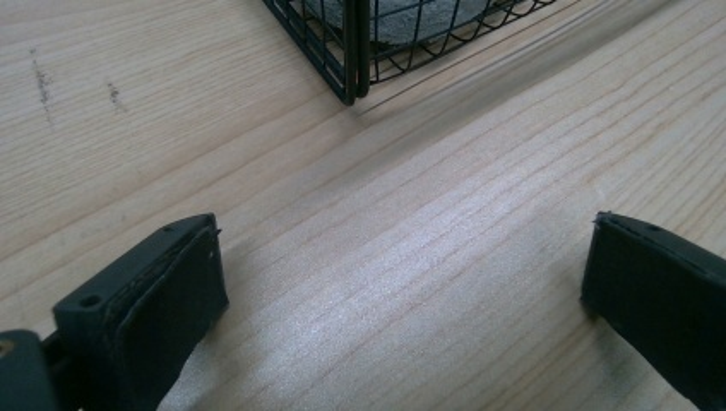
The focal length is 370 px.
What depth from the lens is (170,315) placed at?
65mm

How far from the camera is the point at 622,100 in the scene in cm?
12.5

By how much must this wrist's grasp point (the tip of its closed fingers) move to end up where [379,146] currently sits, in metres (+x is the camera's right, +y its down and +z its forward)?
(-0.005, -0.026, 0.004)

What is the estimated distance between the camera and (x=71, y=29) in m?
0.142

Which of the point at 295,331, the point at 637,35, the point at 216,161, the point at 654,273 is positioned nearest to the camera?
the point at 654,273

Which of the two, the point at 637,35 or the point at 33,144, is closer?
the point at 33,144

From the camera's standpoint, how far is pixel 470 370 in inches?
3.48

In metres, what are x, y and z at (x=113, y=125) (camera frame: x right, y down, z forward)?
(-0.082, -0.026, 0.121)

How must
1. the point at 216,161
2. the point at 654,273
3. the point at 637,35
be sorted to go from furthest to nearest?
the point at 637,35 → the point at 216,161 → the point at 654,273

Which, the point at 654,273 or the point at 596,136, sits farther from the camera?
the point at 596,136

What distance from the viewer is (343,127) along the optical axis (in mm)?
121

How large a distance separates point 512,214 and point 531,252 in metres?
0.012

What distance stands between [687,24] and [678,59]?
0.81 inches

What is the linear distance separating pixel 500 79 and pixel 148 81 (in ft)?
0.408

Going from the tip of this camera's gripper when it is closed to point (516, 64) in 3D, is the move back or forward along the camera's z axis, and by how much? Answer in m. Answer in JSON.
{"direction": "forward", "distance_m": 0.020}

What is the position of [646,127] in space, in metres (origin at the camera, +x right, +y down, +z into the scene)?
(0.092, -0.026, 0.120)

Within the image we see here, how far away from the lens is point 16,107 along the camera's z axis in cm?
12.5

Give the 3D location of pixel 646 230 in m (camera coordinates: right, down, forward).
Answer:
(0.055, 0.005, 0.072)

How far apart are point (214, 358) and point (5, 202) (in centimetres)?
8.1

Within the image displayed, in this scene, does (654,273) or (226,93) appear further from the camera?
(226,93)

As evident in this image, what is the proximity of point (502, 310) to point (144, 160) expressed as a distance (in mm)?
114

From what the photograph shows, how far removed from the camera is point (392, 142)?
11.8 cm

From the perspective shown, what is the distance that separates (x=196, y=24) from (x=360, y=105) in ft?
0.249

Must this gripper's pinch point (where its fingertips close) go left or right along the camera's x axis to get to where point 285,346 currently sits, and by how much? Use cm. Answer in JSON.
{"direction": "left", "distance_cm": 2.9}

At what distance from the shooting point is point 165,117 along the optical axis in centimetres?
12.3

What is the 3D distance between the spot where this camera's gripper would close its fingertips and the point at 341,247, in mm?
19

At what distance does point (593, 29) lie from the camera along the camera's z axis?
142 millimetres
